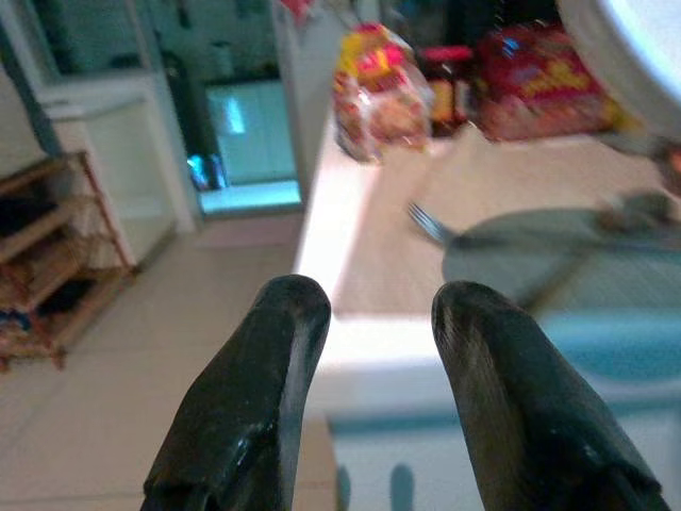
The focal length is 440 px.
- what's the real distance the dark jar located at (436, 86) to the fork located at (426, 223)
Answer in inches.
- Around 12.0 in.
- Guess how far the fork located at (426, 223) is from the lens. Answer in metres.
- Around 0.323 m.
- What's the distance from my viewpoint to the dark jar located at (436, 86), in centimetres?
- Around 55.2 cm.
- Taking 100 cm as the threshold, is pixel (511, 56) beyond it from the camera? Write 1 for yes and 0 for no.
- 0
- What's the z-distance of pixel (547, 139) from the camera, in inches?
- Around 20.1 in.
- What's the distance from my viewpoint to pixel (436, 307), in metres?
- Around 0.104 m.
